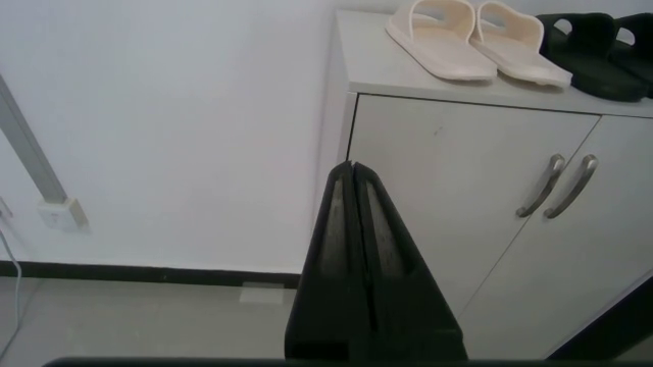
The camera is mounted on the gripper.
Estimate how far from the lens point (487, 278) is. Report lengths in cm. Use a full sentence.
Point (487, 278) sits 35.6cm from the camera.
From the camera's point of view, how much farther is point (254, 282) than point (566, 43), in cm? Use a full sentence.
Along the viewing axis, point (254, 282) lies beyond point (566, 43) by 37.7cm.
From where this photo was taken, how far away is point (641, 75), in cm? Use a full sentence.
Point (641, 75) is at a depth of 24.8cm.
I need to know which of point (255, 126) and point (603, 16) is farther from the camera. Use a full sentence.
In terms of distance to the camera, between point (255, 126) and point (603, 16) the larger belongs to point (255, 126).
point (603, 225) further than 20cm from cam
Yes
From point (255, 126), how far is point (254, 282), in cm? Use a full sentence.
The direct distance between point (255, 126) and point (254, 282) works out to 34.6cm.
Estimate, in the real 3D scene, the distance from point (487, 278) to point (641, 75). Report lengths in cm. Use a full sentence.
Point (487, 278) and point (641, 75) sit about 22.5cm from each other.
